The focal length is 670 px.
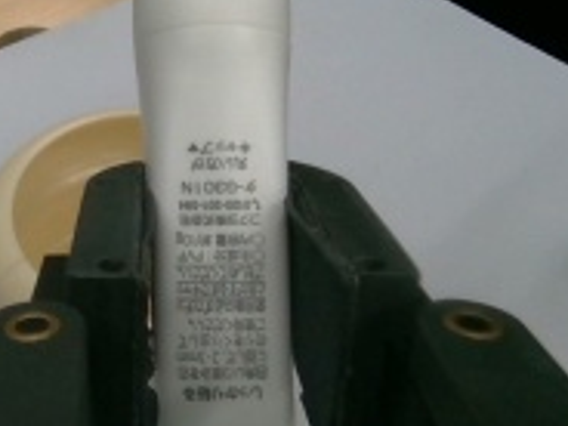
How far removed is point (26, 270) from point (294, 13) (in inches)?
12.97

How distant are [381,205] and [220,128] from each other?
0.891 feet

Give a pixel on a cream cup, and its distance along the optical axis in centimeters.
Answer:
(50,202), 20.9 centimeters

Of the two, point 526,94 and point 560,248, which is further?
point 526,94

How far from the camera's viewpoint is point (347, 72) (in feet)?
1.375

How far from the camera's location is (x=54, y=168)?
205 mm

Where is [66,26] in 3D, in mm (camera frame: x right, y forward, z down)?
(-134, 394, -116)

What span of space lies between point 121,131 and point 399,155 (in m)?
0.199

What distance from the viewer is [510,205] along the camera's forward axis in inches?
14.62

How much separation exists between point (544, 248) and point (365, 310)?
307mm

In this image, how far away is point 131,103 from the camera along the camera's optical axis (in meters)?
0.361

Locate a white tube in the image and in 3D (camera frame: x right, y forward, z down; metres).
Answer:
(217, 196), at (-0.009, 0.085, -0.002)

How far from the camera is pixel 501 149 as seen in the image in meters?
0.400

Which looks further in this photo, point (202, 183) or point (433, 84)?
point (433, 84)

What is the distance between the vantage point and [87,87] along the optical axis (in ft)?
1.191

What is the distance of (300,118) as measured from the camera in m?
0.383

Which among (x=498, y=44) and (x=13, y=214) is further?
(x=498, y=44)

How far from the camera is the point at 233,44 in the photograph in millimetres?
87

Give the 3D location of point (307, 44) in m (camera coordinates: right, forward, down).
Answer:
(0.013, 0.431, -0.106)
